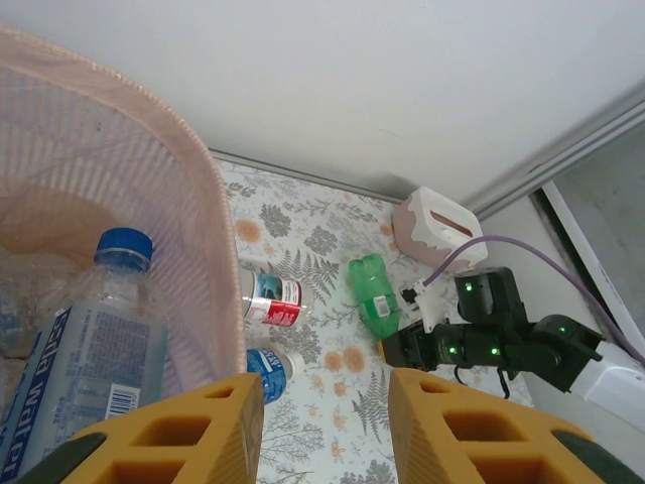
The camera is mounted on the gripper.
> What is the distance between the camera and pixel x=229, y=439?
6.5cm
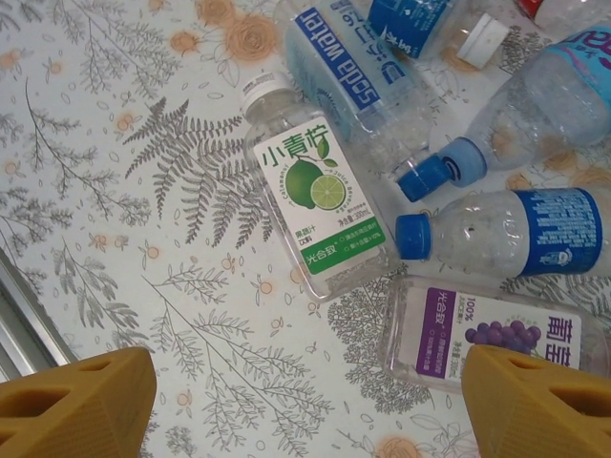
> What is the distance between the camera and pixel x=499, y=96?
26.4cm
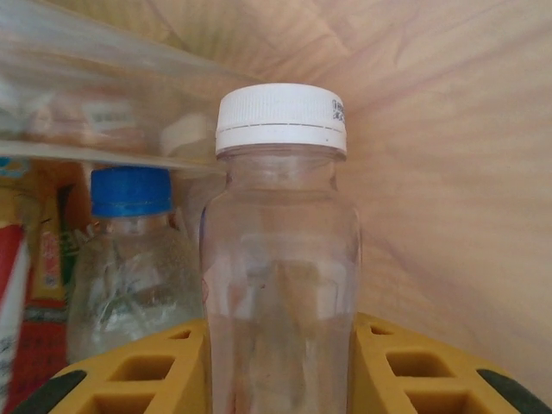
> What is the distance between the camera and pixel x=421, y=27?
7.9cm
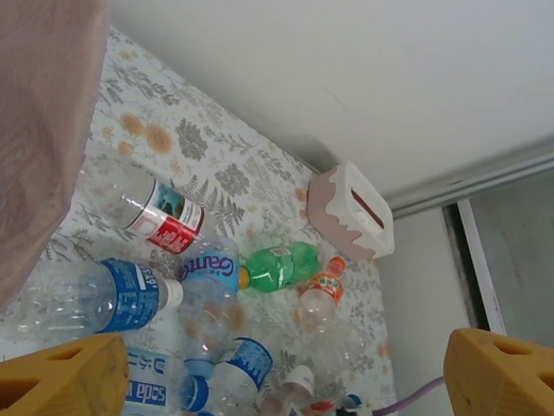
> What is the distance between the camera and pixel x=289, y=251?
60.6cm
